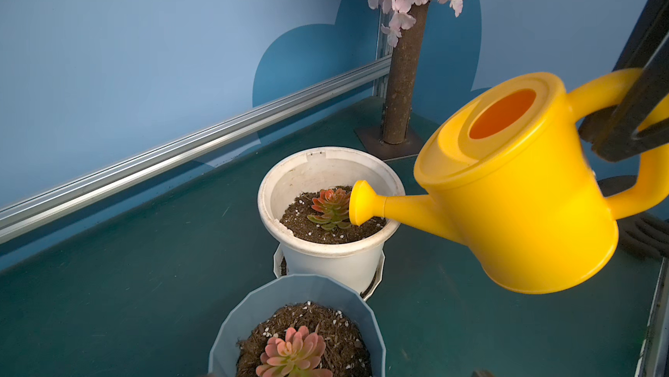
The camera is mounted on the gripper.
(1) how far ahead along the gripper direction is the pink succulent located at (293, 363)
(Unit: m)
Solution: Around 0.085 metres.
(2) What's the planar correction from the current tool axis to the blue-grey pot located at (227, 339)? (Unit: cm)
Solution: 9.9 centimetres left and 9.1 centimetres down.
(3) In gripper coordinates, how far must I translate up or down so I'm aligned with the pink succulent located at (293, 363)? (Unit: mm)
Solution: 108 millimetres down.
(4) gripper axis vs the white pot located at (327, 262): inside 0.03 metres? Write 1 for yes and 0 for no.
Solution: 0
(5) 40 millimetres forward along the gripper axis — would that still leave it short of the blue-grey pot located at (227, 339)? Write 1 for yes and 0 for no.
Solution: 1
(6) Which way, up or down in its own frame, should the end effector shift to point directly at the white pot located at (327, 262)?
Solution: Down.
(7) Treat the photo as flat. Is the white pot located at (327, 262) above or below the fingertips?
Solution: Above.
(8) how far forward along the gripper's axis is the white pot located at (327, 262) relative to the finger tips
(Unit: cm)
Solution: Around 15.5 centimetres.
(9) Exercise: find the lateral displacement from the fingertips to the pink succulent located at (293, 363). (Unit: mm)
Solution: 43 millimetres left.
